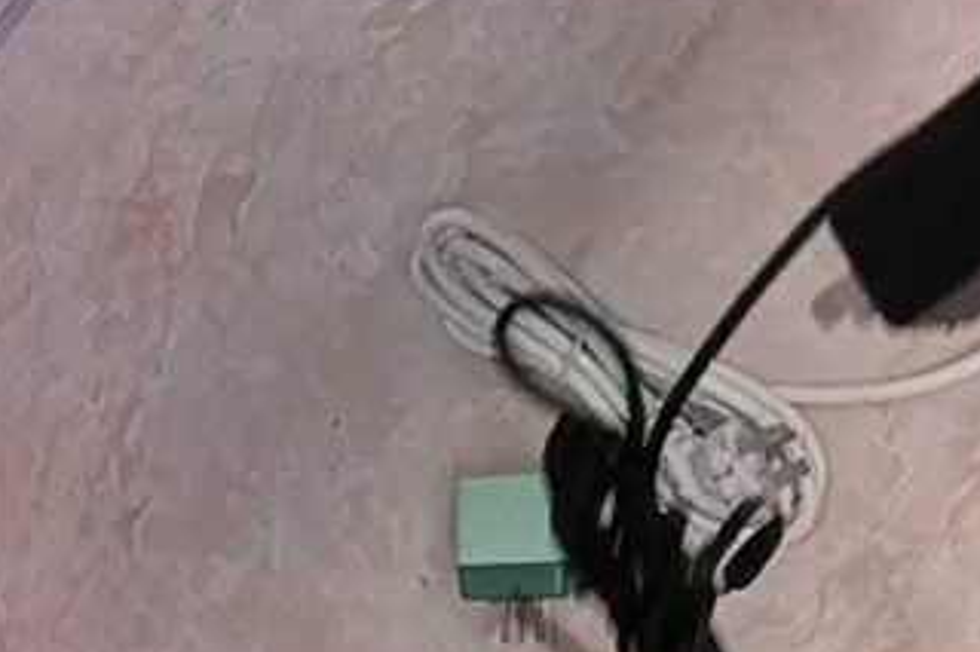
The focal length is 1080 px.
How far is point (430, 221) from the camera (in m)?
0.422
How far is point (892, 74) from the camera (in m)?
0.413
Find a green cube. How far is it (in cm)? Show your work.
Location: (506, 549)
Opposite edges: (509, 479), (518, 598)
Size in pixels = √((518 - 509)² + (598 - 479)²) = 119 px
Physical size ≈ 4.3 cm
Depth = focal length × physical size / size in pixels = 1080 × 4.3 / 119 = 39.0 cm
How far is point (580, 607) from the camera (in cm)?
38.3
